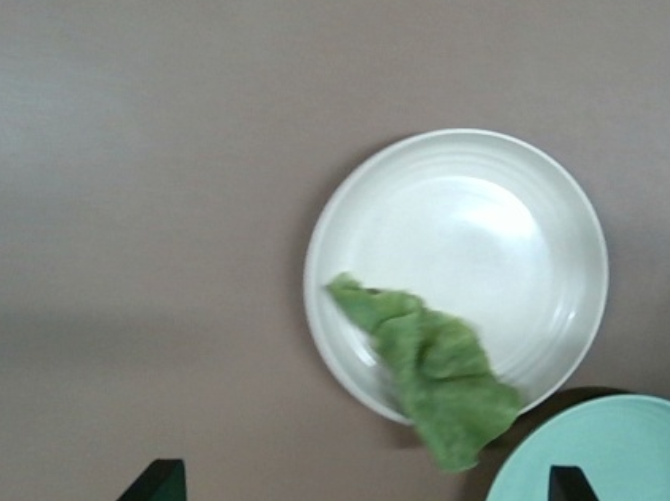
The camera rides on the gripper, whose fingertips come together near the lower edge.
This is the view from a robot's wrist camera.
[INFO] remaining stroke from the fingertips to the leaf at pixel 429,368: 24.4cm.
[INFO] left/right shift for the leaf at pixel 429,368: Right 2.5cm.
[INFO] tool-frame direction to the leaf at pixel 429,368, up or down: Down.
